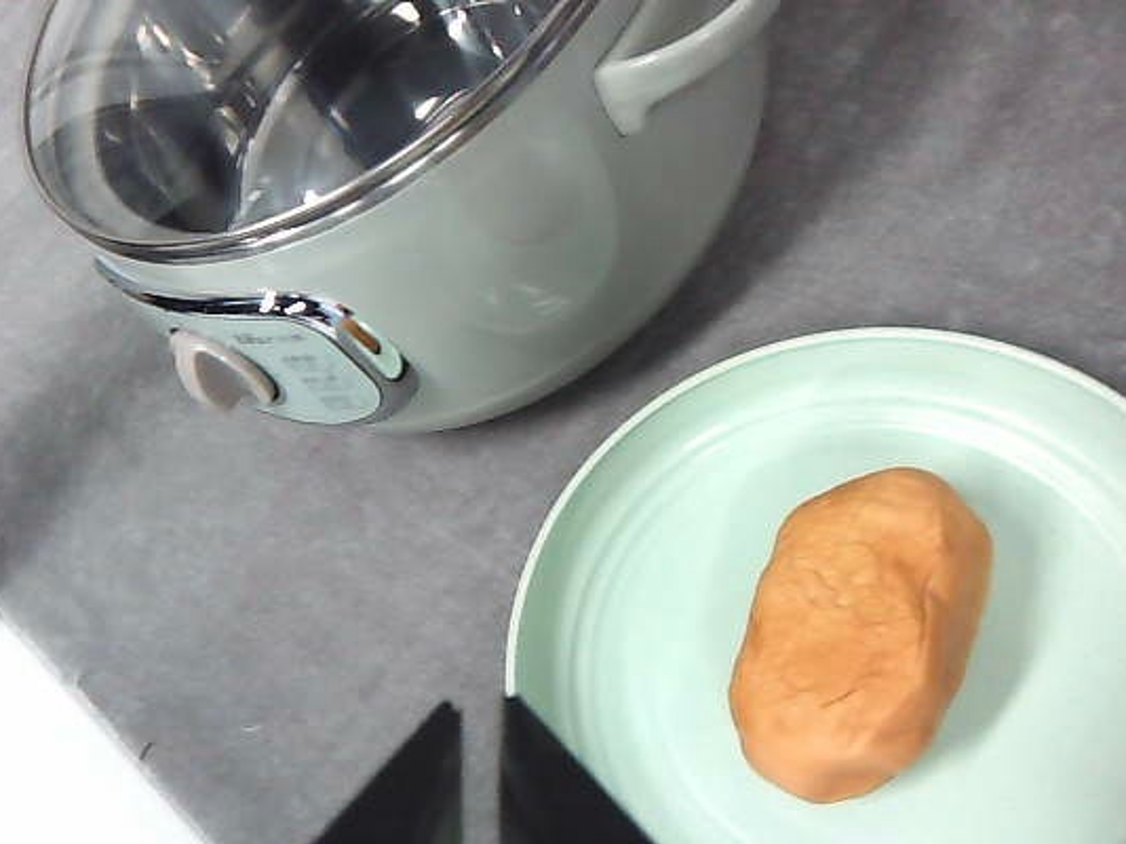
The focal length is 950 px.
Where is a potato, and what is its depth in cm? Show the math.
Position in the image: (874, 585)
Edge pixels: (811, 800), (907, 468)
Size in the image = sqrt((907 - 811)**2 + (800 - 468)**2) = 346 px
True size ~ 8.9 cm
Distance from the camera = focal length * true size / size in the image = 950 * 8.9 / 346 = 24.4 cm
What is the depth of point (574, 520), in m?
0.318
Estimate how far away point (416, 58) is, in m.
0.417
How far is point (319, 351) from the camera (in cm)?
29.9
